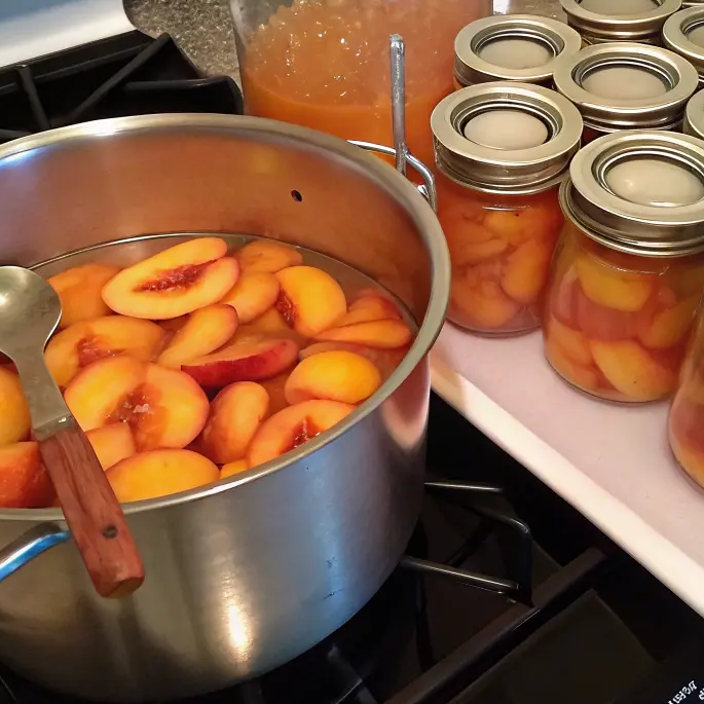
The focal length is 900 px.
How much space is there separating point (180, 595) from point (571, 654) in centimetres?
20

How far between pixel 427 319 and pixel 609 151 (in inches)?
8.1

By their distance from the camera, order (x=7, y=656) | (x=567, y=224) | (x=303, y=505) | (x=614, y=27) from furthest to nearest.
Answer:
(x=614, y=27), (x=567, y=224), (x=7, y=656), (x=303, y=505)

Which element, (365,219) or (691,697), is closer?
(691,697)

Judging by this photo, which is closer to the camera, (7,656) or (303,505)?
(303,505)

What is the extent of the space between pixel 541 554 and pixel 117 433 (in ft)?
0.81

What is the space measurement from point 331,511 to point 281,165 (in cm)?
26

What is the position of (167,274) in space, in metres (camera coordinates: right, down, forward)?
(-0.12, -0.05, 0.58)

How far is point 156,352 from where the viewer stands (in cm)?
55

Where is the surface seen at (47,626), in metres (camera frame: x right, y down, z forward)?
(-0.13, 0.12, 0.40)

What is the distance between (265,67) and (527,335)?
0.94 ft

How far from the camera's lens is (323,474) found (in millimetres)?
356

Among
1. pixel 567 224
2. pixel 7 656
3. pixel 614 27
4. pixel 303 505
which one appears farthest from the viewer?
pixel 614 27

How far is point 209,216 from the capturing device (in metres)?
0.62

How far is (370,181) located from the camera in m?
0.51

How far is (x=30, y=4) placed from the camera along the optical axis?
84 centimetres

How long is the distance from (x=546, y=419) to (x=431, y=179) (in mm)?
167

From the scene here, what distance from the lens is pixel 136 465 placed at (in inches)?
17.3

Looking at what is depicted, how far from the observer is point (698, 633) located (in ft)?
1.50

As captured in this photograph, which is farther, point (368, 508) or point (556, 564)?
point (556, 564)

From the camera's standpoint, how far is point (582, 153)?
20.3 inches

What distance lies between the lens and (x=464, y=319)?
0.61 metres

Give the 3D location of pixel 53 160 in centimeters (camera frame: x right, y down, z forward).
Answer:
(-18, -12, 56)
